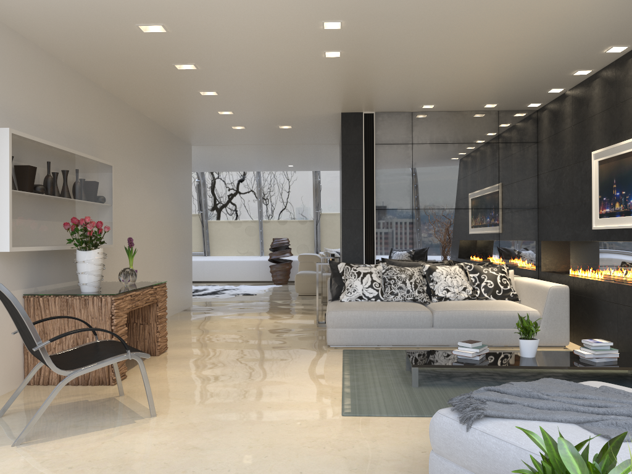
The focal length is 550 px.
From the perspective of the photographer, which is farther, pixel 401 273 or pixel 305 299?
pixel 305 299

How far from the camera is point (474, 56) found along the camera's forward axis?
202 inches

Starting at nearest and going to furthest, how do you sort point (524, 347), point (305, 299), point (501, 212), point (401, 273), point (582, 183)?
point (524, 347) < point (582, 183) < point (401, 273) < point (501, 212) < point (305, 299)

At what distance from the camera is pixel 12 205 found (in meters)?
4.10

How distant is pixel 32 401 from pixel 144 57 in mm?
3122

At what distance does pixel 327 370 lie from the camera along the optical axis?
4982mm

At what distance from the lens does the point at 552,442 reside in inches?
47.9

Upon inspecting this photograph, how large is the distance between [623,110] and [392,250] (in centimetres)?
319

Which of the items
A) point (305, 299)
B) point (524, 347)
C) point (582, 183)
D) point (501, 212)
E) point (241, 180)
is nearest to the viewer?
point (524, 347)

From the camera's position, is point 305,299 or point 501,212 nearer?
point 501,212

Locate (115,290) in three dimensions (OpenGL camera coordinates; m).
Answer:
(-1.77, -0.47, -4.84)

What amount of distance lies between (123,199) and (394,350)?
371cm

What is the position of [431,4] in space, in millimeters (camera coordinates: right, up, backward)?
(841, 1692, -3976)

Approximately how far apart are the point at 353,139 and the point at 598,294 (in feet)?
11.6

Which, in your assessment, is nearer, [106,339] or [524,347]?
[106,339]

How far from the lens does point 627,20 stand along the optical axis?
4.29 metres

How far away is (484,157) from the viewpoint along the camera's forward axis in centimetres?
730

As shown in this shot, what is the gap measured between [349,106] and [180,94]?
211 centimetres

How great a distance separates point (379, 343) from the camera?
5.95 metres

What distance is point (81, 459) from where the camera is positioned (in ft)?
9.81

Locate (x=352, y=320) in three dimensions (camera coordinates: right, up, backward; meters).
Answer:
(0.40, -0.90, -5.96)

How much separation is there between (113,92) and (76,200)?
179cm

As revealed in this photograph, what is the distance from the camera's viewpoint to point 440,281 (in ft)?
21.5
